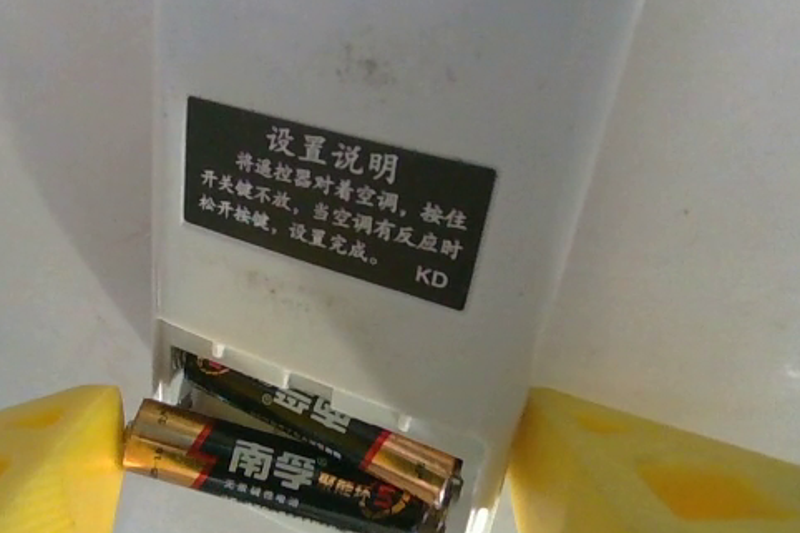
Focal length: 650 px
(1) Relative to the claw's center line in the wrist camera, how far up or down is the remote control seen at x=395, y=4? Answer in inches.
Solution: 2.3 inches up
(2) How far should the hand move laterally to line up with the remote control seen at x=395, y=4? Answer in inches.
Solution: 0.3 inches right
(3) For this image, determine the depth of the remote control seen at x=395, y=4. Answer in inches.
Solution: about 2.6 inches
